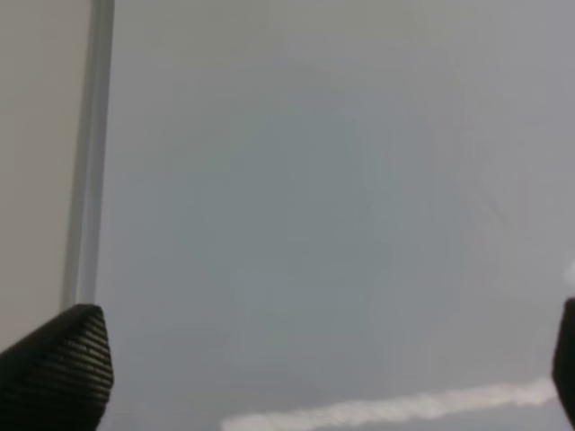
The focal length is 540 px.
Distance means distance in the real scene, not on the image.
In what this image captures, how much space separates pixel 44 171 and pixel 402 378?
1.064 feet

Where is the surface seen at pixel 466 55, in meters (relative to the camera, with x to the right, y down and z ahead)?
(0.161, -0.141, 0.492)

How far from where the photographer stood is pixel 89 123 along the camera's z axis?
1.542 ft

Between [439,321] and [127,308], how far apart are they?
23.4 centimetres

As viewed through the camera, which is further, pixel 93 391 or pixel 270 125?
pixel 270 125

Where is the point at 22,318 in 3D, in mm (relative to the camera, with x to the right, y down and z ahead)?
(-193, 78, 405)

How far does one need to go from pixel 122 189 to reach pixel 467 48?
32.6cm

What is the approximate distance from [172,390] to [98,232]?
0.136 meters

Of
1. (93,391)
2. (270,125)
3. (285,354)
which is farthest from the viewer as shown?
(270,125)

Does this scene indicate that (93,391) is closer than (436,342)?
Yes

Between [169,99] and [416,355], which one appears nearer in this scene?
[416,355]

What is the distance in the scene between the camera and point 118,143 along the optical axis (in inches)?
18.20

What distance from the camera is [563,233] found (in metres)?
0.437

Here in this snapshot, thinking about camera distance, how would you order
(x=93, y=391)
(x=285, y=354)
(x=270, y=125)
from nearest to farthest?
(x=93, y=391) → (x=285, y=354) → (x=270, y=125)

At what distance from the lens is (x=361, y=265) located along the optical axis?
0.424 meters

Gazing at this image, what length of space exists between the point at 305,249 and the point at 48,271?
197 millimetres

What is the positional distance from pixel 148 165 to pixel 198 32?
0.139 meters

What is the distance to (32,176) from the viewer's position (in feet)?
1.464

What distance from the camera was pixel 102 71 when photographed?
1.614ft

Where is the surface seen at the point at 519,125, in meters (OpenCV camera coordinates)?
(0.198, -0.074, 0.468)

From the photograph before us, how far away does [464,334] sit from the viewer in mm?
408

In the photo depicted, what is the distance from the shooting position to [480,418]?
38.9cm

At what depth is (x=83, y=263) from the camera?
42.4cm
